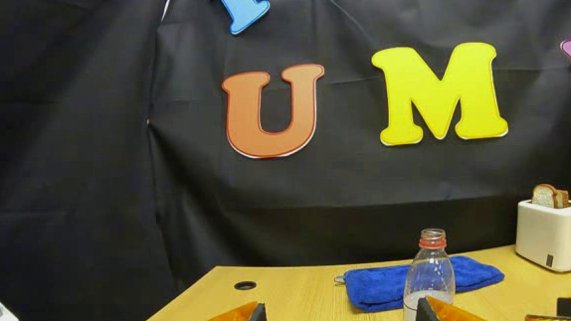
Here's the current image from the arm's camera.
### How much further away from here is the surface at (335, 148) than the surface at (352, 279)?
166 millimetres

### how far away is the surface at (352, 279) from the surface at (510, 304)
323 millimetres

### How far is the surface at (155, 300) from where the picture was taken?
791 millimetres

### Is the camera closer to the surface at (495, 218) than to the surface at (205, 16)? Yes or no?
Yes

### Please report the distance between the lens and the surface at (510, 304).
375 millimetres

### Estimate depth: the surface at (419, 185).
693 millimetres

### What's the 3D distance the surface at (495, 218) to the surface at (155, 300)?
968 millimetres

